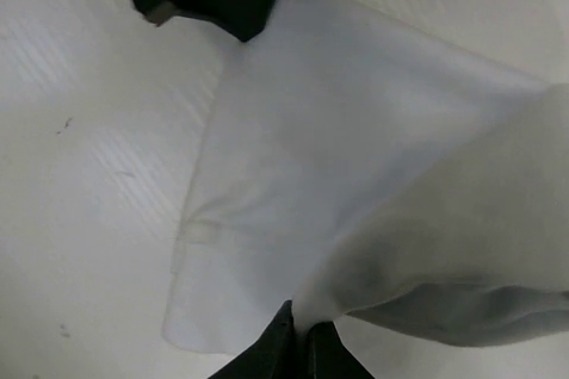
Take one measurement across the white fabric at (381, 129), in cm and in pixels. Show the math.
Real span ≈ 16.0 cm
Edge pixels: (379, 13), (387, 324)
Apparent span = √((387 - 379)² + (324 - 13)²) = 311 px
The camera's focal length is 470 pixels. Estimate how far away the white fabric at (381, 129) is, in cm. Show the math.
Distance = focal length · real span / apparent span = 470 · 16.0 / 311 = 24.2 cm
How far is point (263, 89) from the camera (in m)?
0.23
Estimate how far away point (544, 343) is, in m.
0.28
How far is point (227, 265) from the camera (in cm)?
26.2
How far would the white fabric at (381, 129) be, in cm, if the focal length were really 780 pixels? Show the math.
Distance = focal length · real span / apparent span = 780 · 16.0 / 311 = 40.1 cm
